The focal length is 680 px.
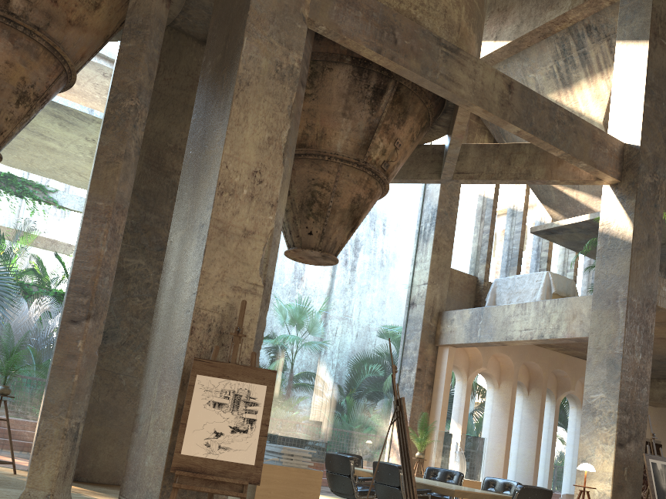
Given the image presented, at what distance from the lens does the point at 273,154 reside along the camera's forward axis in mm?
6482

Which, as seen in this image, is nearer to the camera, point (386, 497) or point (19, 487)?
point (19, 487)

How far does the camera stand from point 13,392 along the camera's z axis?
119ft

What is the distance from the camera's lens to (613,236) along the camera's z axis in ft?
35.3

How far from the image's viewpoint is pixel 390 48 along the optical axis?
8.68 meters

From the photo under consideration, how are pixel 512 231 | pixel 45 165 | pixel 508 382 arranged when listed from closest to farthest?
1. pixel 508 382
2. pixel 512 231
3. pixel 45 165

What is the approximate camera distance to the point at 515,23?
14282 millimetres

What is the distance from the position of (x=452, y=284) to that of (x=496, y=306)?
1.90m

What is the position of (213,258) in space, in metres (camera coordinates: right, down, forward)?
(-1.05, 0.08, 5.97)

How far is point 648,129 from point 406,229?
49.1 meters

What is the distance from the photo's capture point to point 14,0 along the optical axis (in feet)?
24.2

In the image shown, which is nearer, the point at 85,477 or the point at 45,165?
the point at 85,477

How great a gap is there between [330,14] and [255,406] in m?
4.94

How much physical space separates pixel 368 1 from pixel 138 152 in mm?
3383

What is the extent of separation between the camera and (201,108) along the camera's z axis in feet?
23.2

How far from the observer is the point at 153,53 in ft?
25.1

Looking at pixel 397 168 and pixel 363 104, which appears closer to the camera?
pixel 363 104

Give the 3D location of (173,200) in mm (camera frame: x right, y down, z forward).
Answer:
(-2240, -681, 9610)

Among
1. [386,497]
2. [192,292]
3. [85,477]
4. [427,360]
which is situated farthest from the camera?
[427,360]

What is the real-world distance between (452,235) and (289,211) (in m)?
5.85

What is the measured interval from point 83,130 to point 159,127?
38.6 m

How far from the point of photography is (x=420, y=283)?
14387mm

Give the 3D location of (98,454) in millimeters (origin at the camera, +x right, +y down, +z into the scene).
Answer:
(-3157, 2747, 8754)
